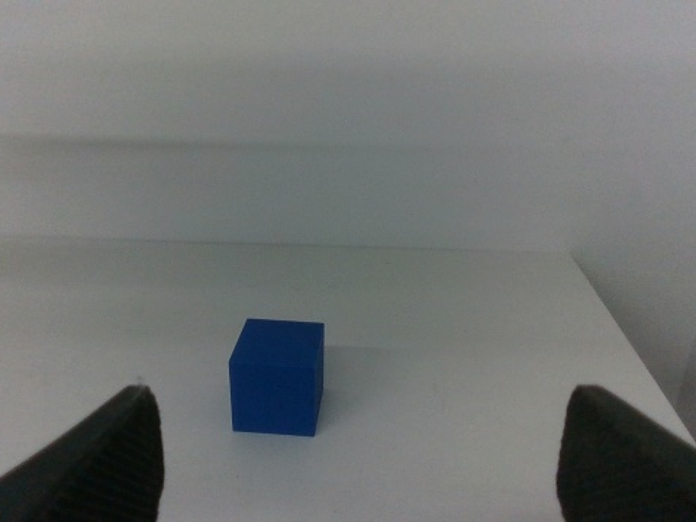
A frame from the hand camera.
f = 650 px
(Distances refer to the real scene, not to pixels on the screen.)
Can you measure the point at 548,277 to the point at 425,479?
Around 30.3 cm.
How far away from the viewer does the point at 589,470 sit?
Around 10.8 cm.
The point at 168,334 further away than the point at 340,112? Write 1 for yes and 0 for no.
0
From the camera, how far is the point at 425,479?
Around 36.6 cm.
